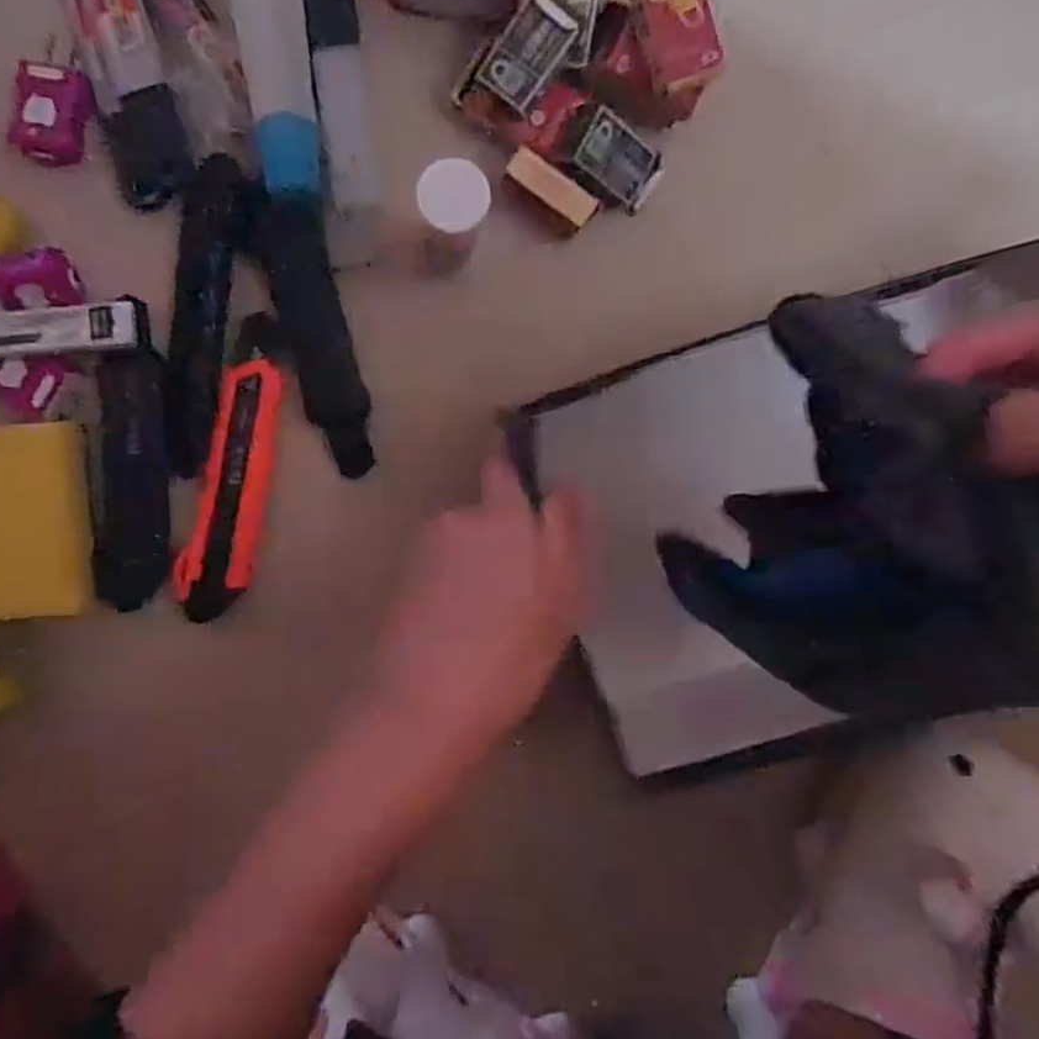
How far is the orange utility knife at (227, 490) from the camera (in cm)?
41.1
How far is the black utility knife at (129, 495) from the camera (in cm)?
40.6
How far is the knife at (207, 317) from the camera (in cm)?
40.6
